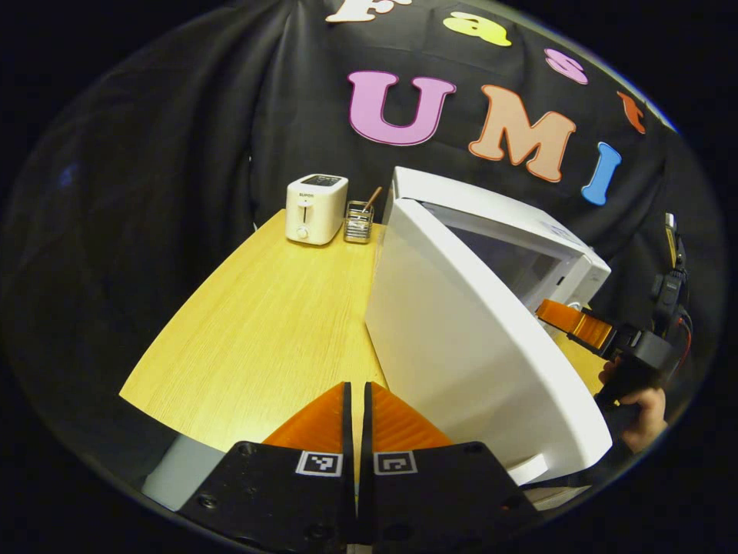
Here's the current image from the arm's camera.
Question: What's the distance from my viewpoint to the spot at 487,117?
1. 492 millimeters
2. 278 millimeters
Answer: 1

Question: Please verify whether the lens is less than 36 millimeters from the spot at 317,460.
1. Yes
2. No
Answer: 2

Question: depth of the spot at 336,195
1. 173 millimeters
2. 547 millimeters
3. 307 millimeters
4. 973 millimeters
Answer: 2

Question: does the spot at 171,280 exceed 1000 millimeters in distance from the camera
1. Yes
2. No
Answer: 2

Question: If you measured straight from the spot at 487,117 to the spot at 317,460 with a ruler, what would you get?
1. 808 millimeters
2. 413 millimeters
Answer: 1

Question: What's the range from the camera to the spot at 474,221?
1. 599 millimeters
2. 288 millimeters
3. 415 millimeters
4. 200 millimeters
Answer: 2

